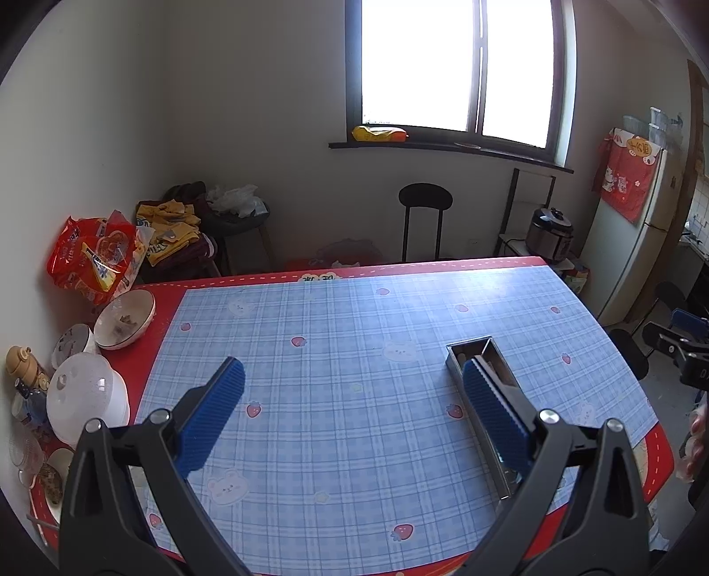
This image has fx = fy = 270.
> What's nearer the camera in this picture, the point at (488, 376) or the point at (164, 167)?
point at (488, 376)
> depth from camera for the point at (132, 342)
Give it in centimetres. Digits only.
44.8
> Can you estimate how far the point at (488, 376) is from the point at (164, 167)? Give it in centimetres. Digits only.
136.6
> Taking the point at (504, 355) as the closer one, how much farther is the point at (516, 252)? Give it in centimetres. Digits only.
92.6
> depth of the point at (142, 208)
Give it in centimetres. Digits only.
76.9
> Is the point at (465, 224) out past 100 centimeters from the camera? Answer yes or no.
yes
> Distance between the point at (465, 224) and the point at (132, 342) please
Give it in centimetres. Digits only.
161.3
